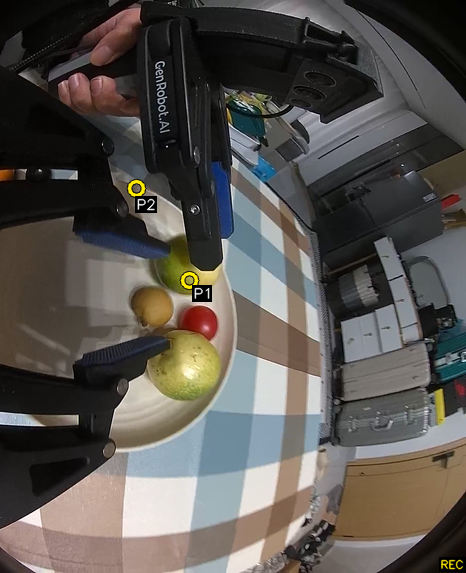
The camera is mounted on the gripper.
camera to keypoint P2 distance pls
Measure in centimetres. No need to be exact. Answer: 16 cm, roughly.
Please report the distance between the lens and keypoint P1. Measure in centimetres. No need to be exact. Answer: Approximately 15 cm.
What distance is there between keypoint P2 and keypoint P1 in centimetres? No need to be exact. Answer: It comes to 9 cm.
